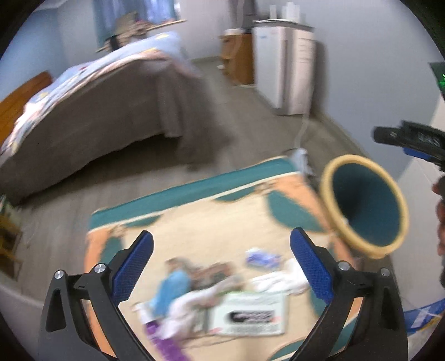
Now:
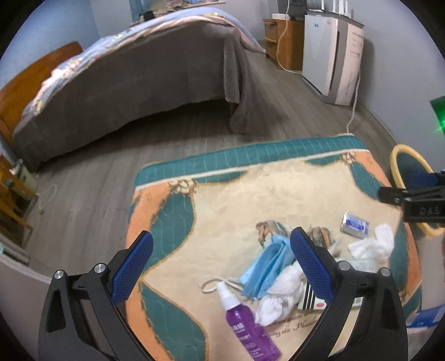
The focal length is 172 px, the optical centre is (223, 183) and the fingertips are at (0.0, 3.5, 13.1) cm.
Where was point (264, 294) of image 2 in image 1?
[163, 316]
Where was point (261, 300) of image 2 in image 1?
[162, 320]
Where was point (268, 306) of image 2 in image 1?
[165, 325]
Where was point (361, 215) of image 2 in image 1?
[271, 248]
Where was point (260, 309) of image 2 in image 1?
[162, 327]
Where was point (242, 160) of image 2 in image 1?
[160, 205]
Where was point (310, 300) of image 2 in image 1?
[206, 325]
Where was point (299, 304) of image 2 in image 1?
[196, 327]
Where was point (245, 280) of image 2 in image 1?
[152, 305]
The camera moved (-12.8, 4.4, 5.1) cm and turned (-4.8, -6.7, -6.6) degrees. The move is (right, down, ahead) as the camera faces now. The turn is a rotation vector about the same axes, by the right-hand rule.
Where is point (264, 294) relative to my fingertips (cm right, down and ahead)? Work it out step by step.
Match in image 1: (163, 316)
Lens distortion: too large to triangulate
Depth ≈ 16.0 cm
Right of the camera ≈ 4.7 cm
Down from the camera ≈ 12.5 cm
Offset = (right, down, depth) − fingertips = (4.7, 12.5, 16.0) − (0.0, 3.5, 13.1) = (4.7, 9.0, 2.9) cm
Would the fingertips close on that exact spot? no
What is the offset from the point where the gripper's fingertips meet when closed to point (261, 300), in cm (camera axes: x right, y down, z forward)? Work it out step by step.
Match in image 1: (162, 320)
Lens distortion: too large to triangulate
Depth ≈ 15.5 cm
Right of the camera ≈ 4.2 cm
Down from the camera ≈ 13.1 cm
Offset = (right, down, depth) − fingertips = (4.2, 13.1, 15.5) − (0.0, 3.5, 13.1) = (4.2, 9.6, 2.4) cm
Would the fingertips close on that exact spot? no
